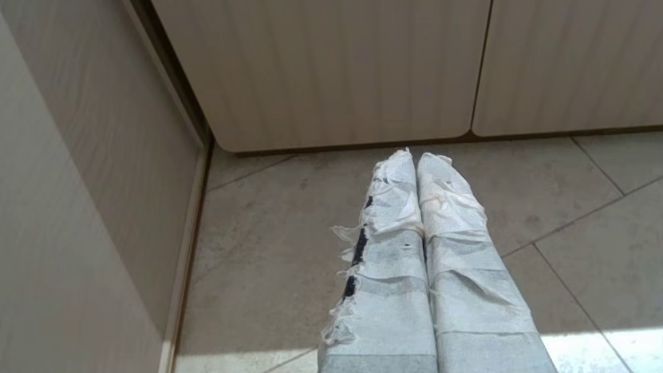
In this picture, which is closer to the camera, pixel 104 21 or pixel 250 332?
pixel 104 21

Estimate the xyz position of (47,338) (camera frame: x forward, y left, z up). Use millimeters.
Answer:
(491, 260, -139)

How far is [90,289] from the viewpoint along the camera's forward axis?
1.866ft

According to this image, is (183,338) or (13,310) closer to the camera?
(13,310)

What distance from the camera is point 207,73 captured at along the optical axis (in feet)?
2.464

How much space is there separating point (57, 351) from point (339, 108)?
0.494 metres

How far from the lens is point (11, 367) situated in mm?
443

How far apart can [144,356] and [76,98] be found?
33.0cm

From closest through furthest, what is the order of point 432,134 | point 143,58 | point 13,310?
point 13,310, point 143,58, point 432,134

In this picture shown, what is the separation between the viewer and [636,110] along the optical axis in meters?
0.811

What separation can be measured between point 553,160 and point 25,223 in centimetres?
76.9

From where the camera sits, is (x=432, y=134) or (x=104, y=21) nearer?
(x=104, y=21)

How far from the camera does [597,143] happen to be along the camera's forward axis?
885 mm

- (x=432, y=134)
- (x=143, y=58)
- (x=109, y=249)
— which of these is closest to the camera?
(x=109, y=249)

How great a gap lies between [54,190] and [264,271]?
1.197 feet

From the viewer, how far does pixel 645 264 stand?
748 mm

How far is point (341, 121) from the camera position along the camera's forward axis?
32.91 inches

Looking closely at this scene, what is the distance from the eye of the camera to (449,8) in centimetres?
65.2

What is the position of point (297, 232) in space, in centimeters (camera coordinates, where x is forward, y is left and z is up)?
(85.2, 5.4, -7.4)

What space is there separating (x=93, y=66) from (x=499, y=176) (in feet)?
2.044

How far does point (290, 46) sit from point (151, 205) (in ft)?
0.942

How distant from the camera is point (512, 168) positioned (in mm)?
875

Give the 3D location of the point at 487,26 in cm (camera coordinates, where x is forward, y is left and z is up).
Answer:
(67.6, -20.6, 21.0)
